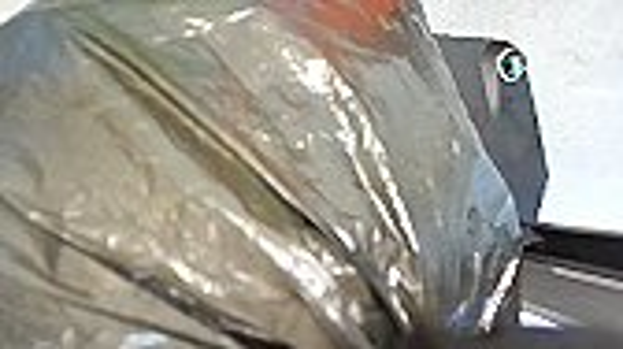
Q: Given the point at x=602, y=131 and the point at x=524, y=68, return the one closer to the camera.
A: The point at x=524, y=68
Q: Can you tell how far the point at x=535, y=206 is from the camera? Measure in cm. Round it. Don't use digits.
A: Fifty-six centimetres
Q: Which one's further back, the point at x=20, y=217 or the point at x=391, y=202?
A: The point at x=391, y=202
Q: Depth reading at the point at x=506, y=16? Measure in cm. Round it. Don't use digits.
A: Ninety-six centimetres
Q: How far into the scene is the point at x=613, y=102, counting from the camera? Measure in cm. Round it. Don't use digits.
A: One hundred ten centimetres
